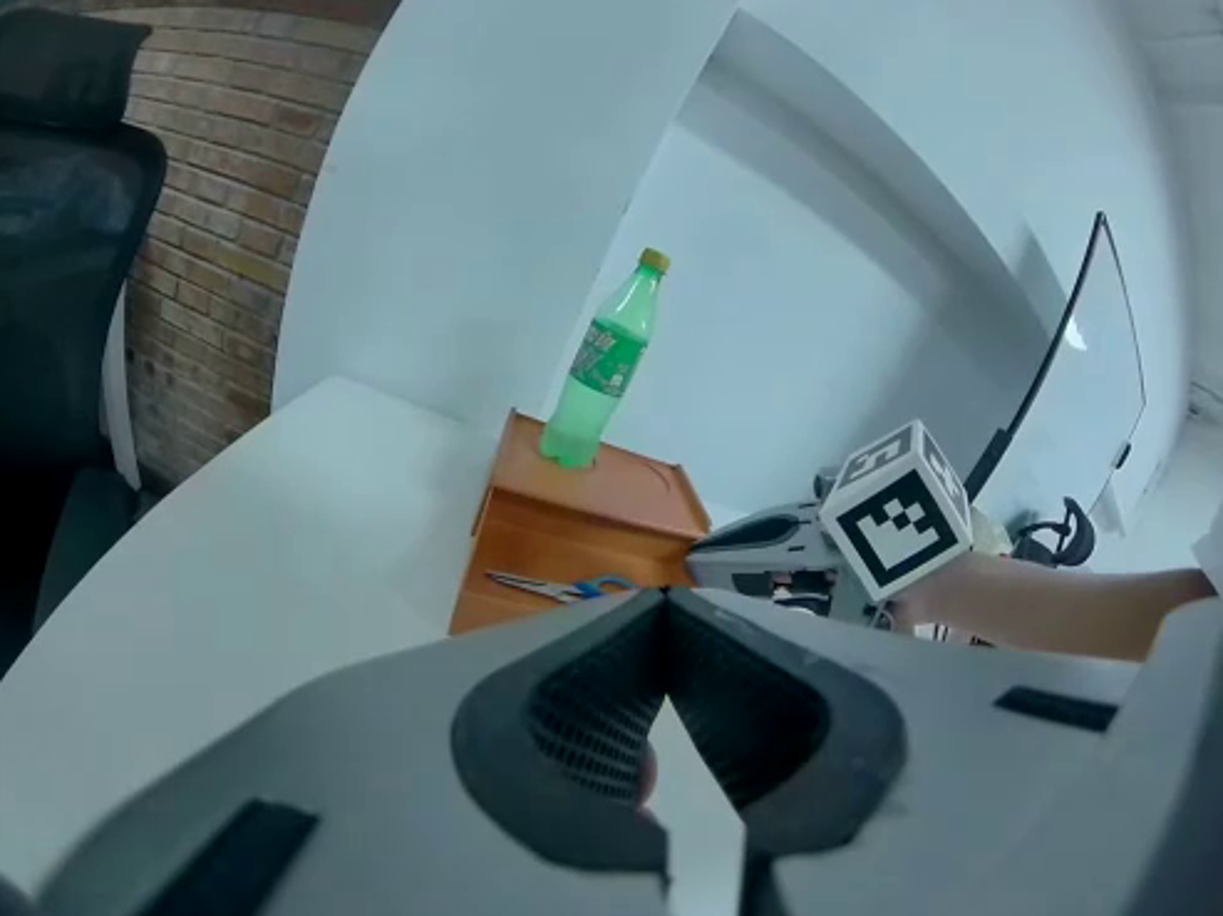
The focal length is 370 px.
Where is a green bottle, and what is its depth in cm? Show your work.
Location: (618, 333)
Edge pixels: (560, 462), (656, 252)
Size in pixels = √((656 - 560)² + (462 - 252)²) = 231 px
True size ≈ 23.5 cm
Distance = focal length × true size / size in pixels = 370 × 23.5 / 231 = 37.6 cm
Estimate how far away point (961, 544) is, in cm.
16.0
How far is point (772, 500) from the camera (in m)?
0.92
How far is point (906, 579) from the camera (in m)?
0.17
